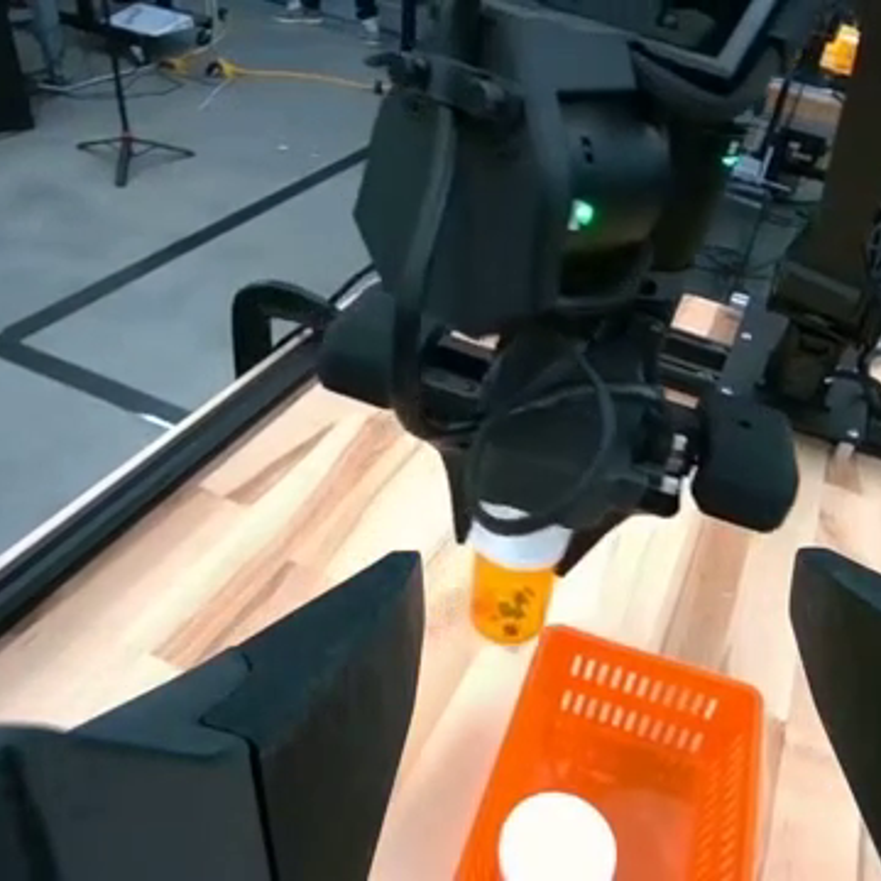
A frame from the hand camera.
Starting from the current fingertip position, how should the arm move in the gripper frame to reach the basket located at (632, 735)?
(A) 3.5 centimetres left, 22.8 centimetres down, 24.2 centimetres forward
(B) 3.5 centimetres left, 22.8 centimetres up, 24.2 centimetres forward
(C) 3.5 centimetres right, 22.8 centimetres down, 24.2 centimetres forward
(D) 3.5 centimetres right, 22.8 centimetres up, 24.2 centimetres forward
C
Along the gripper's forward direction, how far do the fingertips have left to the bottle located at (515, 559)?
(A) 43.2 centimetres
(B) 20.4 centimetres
B
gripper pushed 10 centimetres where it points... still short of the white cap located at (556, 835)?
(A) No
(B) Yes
B
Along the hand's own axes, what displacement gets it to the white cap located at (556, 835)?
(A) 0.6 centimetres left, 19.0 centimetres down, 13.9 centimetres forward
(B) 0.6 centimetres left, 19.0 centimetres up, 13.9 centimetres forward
A
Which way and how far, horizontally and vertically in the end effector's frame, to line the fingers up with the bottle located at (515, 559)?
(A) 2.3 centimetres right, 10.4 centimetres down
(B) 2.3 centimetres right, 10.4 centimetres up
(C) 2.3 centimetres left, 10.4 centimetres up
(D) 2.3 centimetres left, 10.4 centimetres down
D
